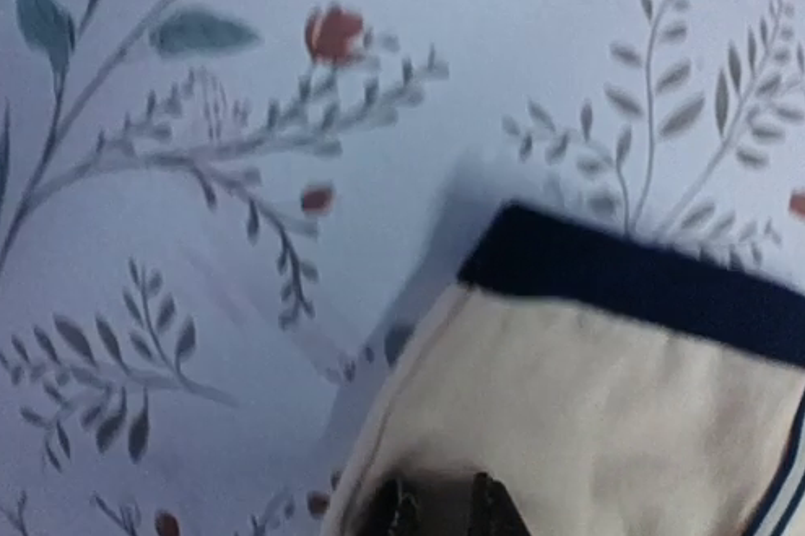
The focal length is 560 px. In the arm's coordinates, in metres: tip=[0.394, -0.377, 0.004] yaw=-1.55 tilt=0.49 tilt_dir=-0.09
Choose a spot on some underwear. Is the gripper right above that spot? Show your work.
Underwear: pixel (713, 445)
Spot straight below the gripper: (443, 496)
Offset right in the picture: about 0.055 m
Offset up in the picture: about 0.007 m
Picture right, in the arm's axes = (cos(yaw), sin(yaw)) = (cos(-1.55), sin(-1.55)) = (0.021, -1.000)
Picture up, in the arm's axes = (-sin(yaw), cos(yaw)) = (1.000, 0.021)
Move = offset right * picture right + offset up * picture up = 0.055 * (0.021, -1.000) + 0.007 * (1.000, 0.021) = (0.008, -0.055) m
New position = tip + move = (0.394, -0.377) + (0.008, -0.055) = (0.402, -0.432) m
Distance to move = sqrt(0.008^2 + (-0.055)^2) = 0.056 m
Lined up (within 0.02 m)? 0.056 >= 0.02, so no
